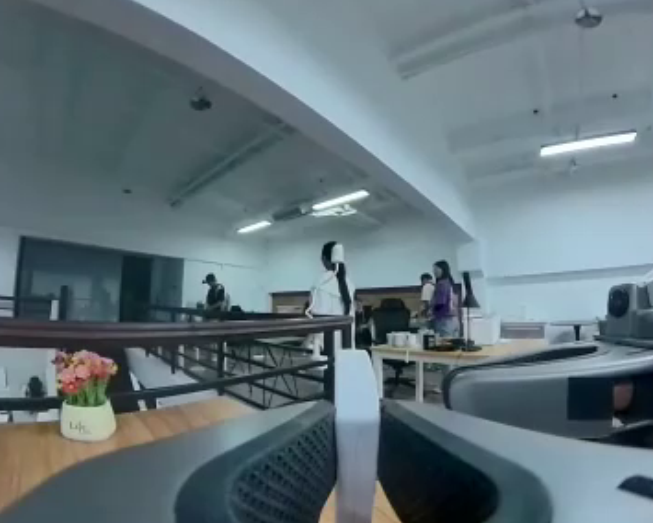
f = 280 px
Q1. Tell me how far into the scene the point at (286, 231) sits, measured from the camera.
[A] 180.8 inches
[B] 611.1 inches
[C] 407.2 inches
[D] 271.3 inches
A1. [D] 271.3 inches

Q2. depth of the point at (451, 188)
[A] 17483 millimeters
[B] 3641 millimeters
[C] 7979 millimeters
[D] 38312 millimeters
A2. [B] 3641 millimeters

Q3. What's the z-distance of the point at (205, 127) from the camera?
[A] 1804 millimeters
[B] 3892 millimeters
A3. [B] 3892 millimeters

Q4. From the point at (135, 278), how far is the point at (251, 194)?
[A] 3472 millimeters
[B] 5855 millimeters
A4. [A] 3472 millimeters

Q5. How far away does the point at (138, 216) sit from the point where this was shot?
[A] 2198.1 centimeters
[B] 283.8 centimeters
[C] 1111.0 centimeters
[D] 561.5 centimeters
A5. [D] 561.5 centimeters

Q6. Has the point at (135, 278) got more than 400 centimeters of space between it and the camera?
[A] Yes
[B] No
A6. [A] Yes

